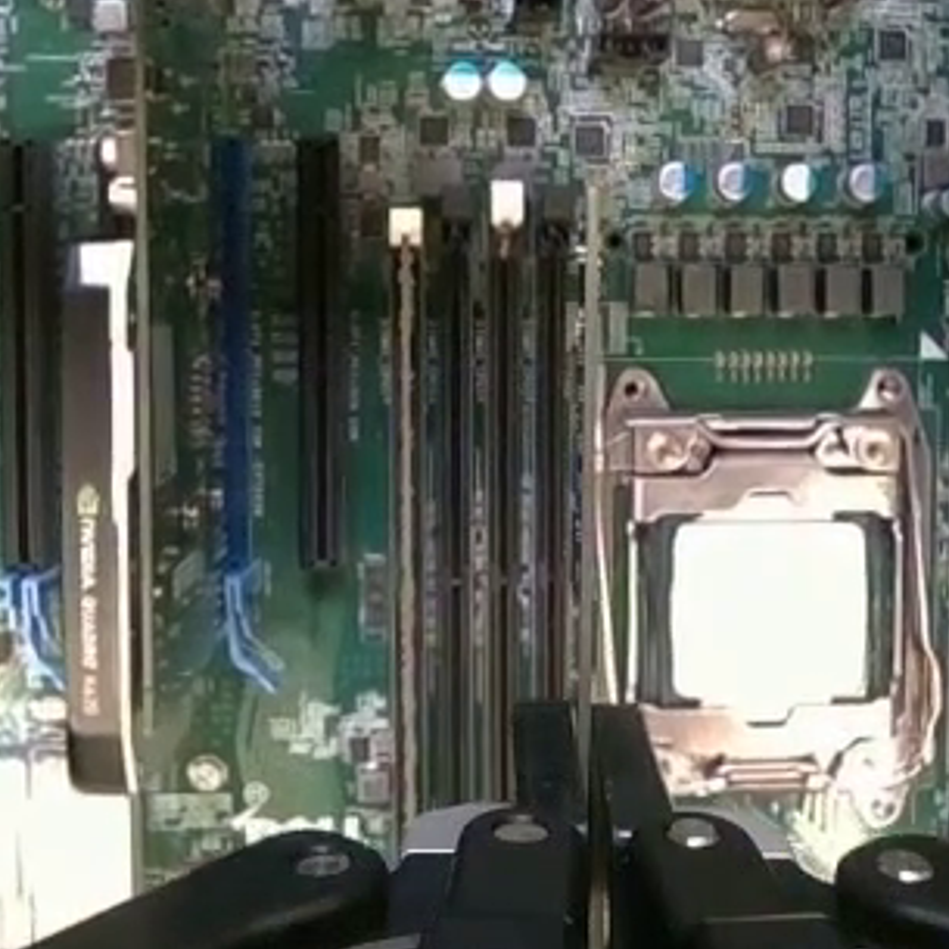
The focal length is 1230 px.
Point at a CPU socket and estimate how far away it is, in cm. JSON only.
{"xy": [770, 536], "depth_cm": 26.3}
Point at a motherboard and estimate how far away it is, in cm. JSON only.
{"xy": [256, 368], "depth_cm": 26.2}
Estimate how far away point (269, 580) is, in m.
0.264
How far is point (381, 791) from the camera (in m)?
0.266
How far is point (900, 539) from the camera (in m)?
0.267
